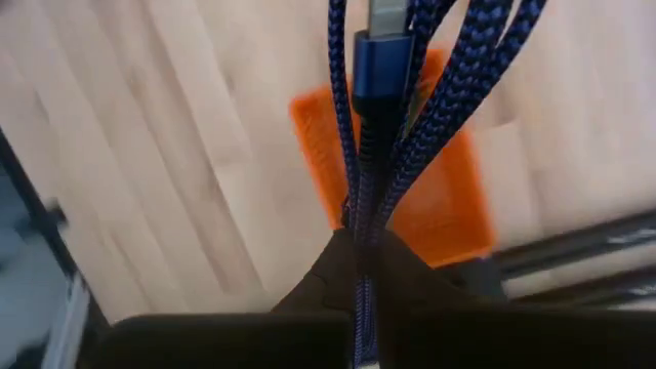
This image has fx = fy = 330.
(1) I want the one farther from the camera, the point at (x=28, y=271) or the point at (x=365, y=289).
Solution: the point at (x=28, y=271)
(2) Given the point at (x=497, y=106) and the point at (x=93, y=166), return the one closer to the camera.
Solution: the point at (x=497, y=106)
(3) How much distance separates the camera from the point at (x=273, y=233) (centimetres)? No need to be exact. Say it as you would aloud.
Solution: thirty-four centimetres
(4) Which one is farther, camera-wise: the point at (x=217, y=105) or the point at (x=105, y=284)?
Solution: the point at (x=105, y=284)
(5) Straight-line distance, the point at (x=497, y=106) to the point at (x=365, y=289) (centimetres)? No need to be exact. Say it as you would aloud.
Solution: twenty-seven centimetres
